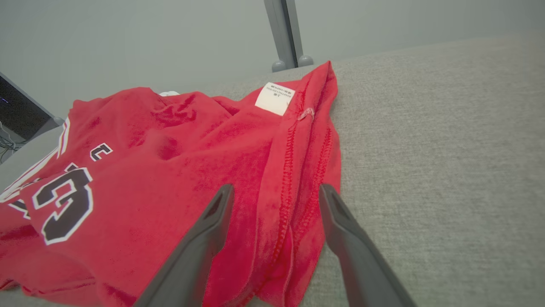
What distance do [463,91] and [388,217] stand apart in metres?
0.129

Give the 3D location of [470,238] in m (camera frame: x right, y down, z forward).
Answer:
(0.091, 0.031, 0.093)

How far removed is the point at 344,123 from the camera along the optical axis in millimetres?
164

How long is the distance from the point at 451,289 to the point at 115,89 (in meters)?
0.902

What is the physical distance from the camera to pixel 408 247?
0.320ft

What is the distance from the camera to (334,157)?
0.447ft

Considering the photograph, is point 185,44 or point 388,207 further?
point 185,44

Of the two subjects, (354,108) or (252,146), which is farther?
(354,108)

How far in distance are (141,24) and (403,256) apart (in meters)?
0.703

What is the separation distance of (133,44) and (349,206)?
27.94 inches

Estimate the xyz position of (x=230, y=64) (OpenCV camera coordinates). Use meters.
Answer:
(-0.114, -0.292, 0.575)

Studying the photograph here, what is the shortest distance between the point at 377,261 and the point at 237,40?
592 mm

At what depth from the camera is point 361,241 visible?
7.4 centimetres

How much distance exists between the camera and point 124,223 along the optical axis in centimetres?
12.2

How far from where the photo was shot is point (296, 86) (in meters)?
0.184

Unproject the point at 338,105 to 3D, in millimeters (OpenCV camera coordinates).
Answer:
(57, -57, 181)

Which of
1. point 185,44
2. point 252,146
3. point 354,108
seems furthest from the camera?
point 185,44

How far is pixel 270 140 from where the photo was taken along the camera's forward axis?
0.141 m

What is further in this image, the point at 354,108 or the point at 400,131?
the point at 354,108

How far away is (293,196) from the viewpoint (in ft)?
0.362

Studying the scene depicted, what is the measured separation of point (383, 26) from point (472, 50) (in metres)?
0.330

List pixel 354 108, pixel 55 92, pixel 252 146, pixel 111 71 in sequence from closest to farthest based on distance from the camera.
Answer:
pixel 252 146
pixel 354 108
pixel 111 71
pixel 55 92

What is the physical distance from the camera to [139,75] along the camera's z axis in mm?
637
